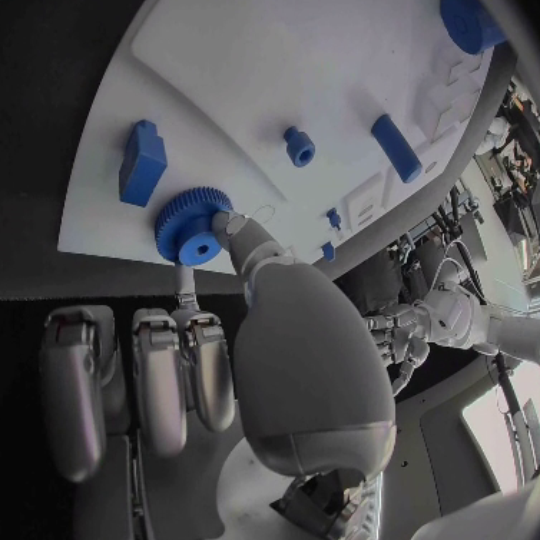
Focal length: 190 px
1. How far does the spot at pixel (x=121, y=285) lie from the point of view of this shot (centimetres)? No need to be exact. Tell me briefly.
Maybe 14cm.
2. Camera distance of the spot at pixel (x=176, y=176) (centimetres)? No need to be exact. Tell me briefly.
9cm from the camera.
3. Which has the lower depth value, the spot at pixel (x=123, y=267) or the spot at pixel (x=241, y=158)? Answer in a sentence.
Pretty sure it's the spot at pixel (x=241, y=158).
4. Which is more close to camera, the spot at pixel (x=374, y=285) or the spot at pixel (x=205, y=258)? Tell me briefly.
The spot at pixel (x=205, y=258), I think.
